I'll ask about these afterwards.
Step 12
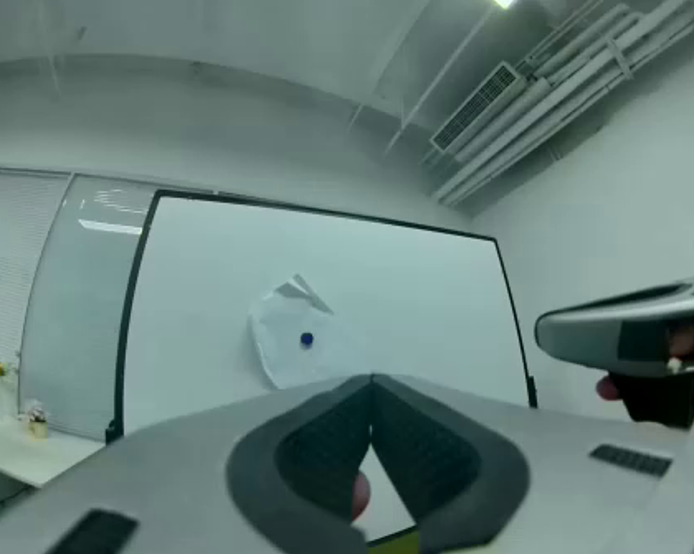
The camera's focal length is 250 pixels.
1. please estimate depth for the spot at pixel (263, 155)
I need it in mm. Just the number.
1836
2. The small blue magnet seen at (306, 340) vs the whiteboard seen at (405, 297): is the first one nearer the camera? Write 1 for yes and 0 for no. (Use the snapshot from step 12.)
1
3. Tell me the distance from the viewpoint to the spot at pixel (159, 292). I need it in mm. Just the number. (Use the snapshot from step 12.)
508
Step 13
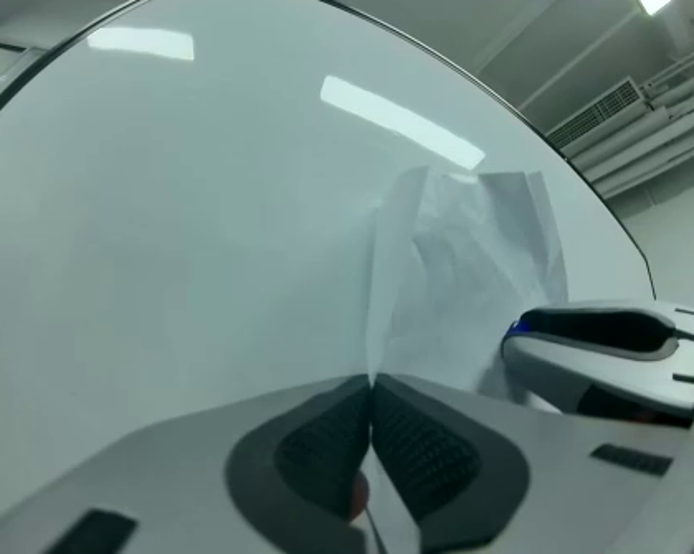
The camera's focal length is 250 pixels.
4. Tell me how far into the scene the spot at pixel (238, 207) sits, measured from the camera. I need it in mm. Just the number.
117
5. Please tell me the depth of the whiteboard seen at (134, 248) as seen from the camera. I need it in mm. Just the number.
95
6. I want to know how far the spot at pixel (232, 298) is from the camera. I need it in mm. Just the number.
105
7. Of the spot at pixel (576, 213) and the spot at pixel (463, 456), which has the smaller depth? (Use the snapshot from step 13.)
spot at pixel (463, 456)
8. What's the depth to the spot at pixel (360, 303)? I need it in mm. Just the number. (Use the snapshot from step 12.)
657
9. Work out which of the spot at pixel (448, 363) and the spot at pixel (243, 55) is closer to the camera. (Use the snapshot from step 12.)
spot at pixel (448, 363)
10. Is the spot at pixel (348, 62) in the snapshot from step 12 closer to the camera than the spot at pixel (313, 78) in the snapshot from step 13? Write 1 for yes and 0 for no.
0
